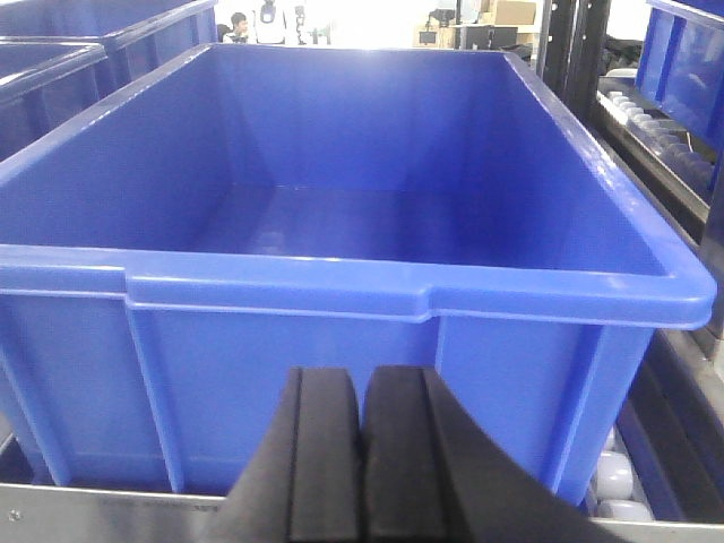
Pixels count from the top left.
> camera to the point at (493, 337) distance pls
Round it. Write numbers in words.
Ten inches
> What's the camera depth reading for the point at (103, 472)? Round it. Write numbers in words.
Thirteen inches
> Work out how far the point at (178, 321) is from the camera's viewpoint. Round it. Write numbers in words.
Ten inches
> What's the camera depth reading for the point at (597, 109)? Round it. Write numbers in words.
Thirty-seven inches
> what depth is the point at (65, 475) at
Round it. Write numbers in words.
Thirteen inches
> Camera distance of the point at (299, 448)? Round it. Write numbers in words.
Three inches
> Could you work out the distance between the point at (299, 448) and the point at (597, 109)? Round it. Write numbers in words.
Thirty-nine inches
